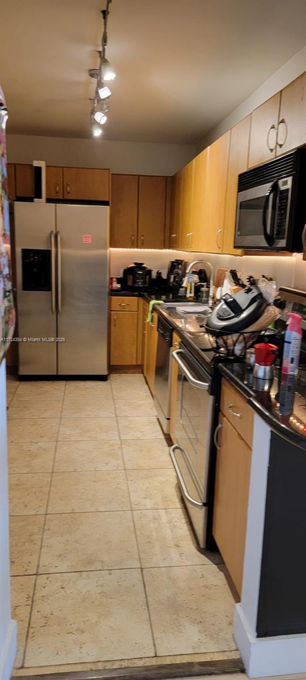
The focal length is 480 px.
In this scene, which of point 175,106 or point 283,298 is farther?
point 175,106

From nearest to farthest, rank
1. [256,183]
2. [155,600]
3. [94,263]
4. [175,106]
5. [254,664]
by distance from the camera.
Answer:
[254,664]
[155,600]
[256,183]
[175,106]
[94,263]

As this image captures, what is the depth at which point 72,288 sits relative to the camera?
4.76 m

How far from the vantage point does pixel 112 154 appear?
17.7 ft

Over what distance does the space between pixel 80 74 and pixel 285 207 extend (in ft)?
6.97

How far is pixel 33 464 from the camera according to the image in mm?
3037

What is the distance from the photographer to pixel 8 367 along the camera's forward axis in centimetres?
510

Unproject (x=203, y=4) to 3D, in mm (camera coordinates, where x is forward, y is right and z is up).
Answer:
(2328, 243, 1624)

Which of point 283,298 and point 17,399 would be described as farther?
point 17,399

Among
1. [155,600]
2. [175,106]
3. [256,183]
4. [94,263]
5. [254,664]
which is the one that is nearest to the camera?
[254,664]

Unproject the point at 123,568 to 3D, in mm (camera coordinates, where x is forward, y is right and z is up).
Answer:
(2100, -130, -995)

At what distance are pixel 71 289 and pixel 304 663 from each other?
12.4 ft

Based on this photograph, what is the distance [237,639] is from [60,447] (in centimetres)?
190

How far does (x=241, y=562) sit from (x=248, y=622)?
0.18m

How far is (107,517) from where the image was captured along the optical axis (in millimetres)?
2486

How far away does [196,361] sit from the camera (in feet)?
7.62

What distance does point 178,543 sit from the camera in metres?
2.29

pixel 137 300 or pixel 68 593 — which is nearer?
pixel 68 593

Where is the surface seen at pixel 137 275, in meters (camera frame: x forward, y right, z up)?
(5.19, -0.16, 0.69)

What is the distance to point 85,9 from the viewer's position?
2.44 meters

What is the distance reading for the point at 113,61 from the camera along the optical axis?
3.07 metres

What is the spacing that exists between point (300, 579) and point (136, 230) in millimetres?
4390

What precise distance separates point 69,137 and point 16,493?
157 inches
